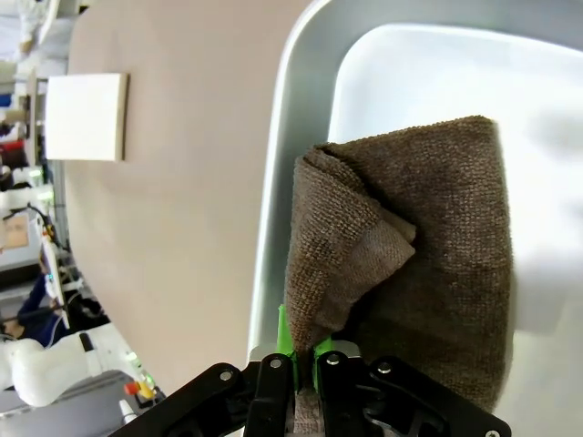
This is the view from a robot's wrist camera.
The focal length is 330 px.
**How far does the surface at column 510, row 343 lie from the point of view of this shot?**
Approximately 11.4 cm.

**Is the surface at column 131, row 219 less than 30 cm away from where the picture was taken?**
No.

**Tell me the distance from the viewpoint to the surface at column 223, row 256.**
Approximately 24.6 cm.

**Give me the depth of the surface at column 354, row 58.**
Approximately 14.3 cm.

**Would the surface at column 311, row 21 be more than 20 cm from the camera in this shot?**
No.

